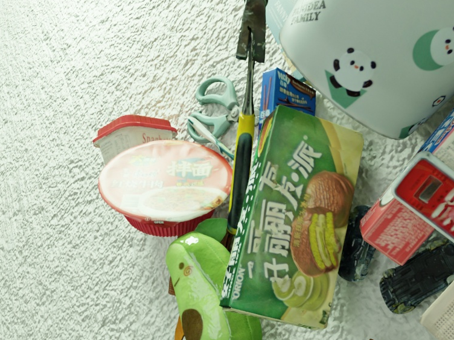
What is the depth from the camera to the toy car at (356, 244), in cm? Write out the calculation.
Edges: (367, 206), (352, 281)
Physical size across the view ~ 9.0 cm
Size in the image = sqrt((367 - 352)**2 + (281 - 206)**2) = 76 px
Focal length ~ 550 px
Depth = focal length * physical size / size in the image = 550 * 9.0 / 76 = 65.1 cm
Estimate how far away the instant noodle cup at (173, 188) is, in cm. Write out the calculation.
Edges: (97, 185), (231, 185)
Physical size across the view ~ 19.7 cm
Size in the image = 231 - 97 = 134 px
Depth = focal length * physical size / size in the image = 550 * 19.7 / 134 = 80.9 cm
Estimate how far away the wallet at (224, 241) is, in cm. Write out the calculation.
Edges: (168, 290), (233, 236)
Physical size across the view ~ 12.6 cm
Size in the image = sqrt((233 - 168)**2 + (290 - 236)**2) = 85 px
Depth = focal length * physical size / size in the image = 550 * 12.6 / 85 = 81.5 cm
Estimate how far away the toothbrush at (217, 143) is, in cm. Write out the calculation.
Edges: (187, 117), (253, 117)
Physical size across the view ~ 10.0 cm
Size in the image = 253 - 187 = 66 px
Depth = focal length * physical size / size in the image = 550 * 10.0 / 66 = 83.3 cm
